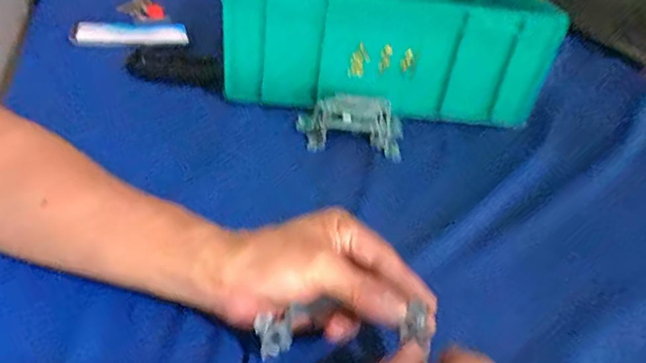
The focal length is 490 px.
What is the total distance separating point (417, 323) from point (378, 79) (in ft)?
1.26

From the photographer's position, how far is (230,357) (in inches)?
12.30

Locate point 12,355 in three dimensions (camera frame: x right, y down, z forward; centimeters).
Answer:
(-19.7, 11.0, 30.9)

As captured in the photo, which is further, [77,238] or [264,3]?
[264,3]

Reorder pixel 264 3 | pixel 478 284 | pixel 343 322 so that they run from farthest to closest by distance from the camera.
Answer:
pixel 478 284, pixel 264 3, pixel 343 322

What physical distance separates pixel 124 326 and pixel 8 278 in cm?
9.6

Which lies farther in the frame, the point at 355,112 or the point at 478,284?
the point at 478,284

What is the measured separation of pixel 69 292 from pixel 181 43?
1.594ft

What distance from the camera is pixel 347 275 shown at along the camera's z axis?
1.000 ft

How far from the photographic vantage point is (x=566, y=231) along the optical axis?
1.795 ft

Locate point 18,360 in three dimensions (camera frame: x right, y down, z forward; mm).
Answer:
(-192, 113, 308)

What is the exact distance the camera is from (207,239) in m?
0.32

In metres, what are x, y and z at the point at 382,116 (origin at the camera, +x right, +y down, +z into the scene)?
(0.071, -0.078, 0.586)

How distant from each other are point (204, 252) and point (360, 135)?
290 millimetres

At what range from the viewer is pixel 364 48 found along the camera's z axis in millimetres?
599

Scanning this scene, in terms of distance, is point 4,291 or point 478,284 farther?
point 478,284

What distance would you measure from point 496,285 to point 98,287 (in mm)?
487

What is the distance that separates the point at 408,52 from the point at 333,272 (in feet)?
1.25

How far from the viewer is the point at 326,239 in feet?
1.04

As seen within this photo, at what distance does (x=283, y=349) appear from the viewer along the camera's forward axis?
0.31 meters

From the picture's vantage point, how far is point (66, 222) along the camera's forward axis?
33.7 cm

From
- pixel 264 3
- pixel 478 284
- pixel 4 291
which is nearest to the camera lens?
pixel 4 291

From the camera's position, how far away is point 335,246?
0.32 metres
